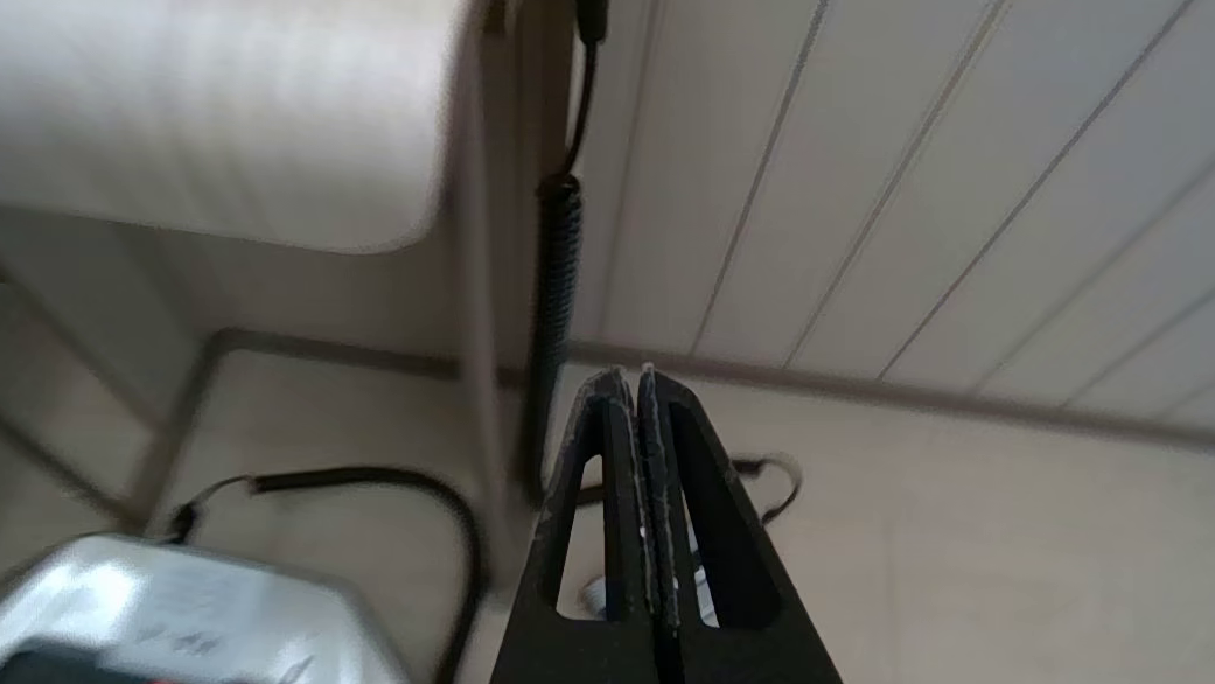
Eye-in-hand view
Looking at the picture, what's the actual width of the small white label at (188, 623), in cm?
Around 10.8 centimeters, I'd say.
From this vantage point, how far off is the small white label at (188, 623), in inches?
26.0 inches, roughly.
